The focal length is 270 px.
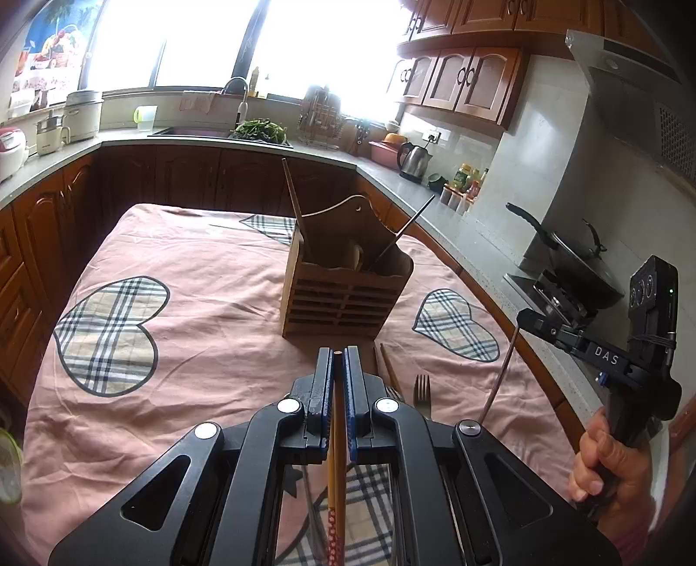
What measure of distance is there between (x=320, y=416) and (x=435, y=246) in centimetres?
79.6

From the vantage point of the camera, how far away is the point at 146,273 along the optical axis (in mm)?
345

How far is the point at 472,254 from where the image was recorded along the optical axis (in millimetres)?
704

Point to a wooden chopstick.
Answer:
[338,492]

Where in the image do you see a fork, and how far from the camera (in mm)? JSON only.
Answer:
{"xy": [421, 392], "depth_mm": 327}

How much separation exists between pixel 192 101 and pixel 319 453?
76.33 inches

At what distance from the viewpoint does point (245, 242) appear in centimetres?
49.9

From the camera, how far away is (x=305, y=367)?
1.042 feet

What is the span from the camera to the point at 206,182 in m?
1.183

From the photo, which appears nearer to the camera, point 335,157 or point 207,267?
point 207,267

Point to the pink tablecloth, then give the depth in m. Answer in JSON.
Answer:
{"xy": [183, 348], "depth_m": 0.273}

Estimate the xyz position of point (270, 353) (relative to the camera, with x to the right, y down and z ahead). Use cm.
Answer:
(-7.8, 8.3, 31.6)

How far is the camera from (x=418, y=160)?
4.621 feet

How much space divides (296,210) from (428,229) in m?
0.614

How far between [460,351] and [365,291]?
0.227 meters

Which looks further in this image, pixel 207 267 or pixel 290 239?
pixel 290 239

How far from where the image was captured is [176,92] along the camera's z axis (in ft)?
3.863

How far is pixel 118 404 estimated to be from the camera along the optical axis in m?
0.185

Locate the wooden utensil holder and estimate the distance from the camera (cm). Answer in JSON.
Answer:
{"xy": [346, 291], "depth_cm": 32.3}

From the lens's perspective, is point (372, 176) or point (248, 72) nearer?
point (372, 176)

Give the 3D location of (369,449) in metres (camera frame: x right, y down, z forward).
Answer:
(0.009, 0.045, 0.063)
